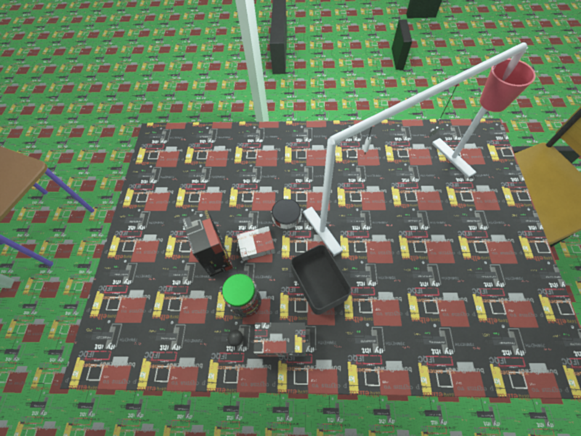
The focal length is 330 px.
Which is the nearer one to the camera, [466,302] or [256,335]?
[256,335]

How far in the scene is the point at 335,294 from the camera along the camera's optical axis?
0.85 meters

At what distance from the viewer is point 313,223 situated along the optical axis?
3.078 feet

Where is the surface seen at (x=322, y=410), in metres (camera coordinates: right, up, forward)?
(0.145, -0.887, 1.513)

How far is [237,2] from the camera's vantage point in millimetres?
1441

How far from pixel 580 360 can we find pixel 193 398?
1477 mm

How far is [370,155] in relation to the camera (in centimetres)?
106.1

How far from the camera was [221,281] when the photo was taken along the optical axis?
34.61 inches

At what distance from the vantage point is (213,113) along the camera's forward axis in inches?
95.71

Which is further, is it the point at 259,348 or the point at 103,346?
the point at 103,346

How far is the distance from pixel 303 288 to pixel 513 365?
51.4cm

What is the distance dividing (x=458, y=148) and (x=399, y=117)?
147.6 centimetres

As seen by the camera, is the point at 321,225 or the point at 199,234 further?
the point at 321,225

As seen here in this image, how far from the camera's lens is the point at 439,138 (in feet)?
3.51

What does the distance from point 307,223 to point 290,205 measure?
0.07m

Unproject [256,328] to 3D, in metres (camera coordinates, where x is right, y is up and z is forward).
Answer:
(-0.077, -0.250, 0.746)

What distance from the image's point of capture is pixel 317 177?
102.7cm

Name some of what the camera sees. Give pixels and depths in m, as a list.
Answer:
- box (279, 339): 0.732 m
- can (286, 214): 0.930 m
- cup (504, 91): 0.719 m
